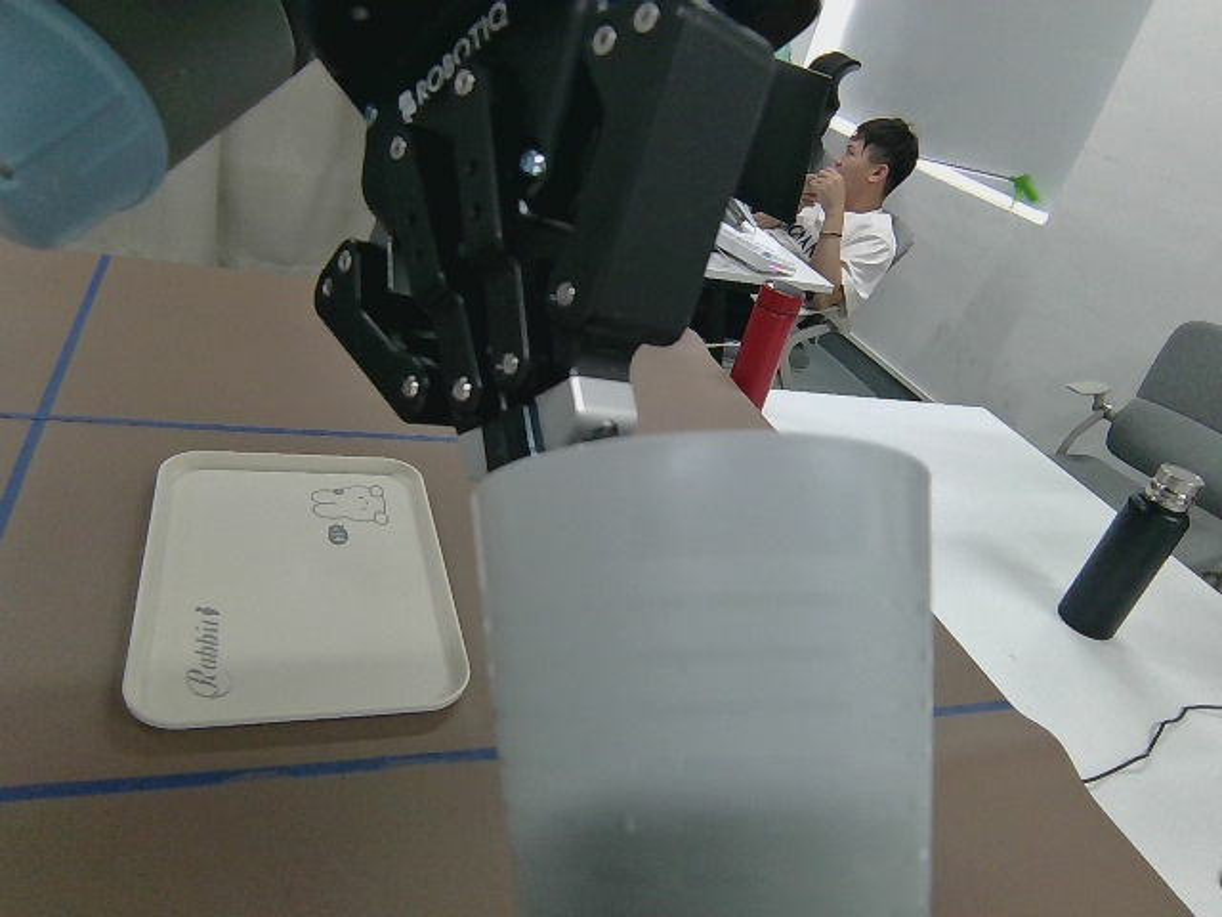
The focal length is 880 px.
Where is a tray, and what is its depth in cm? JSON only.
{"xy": [294, 600], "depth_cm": 67.0}
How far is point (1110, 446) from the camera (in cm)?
248.2
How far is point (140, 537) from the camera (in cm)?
68.9
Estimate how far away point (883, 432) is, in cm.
147.2
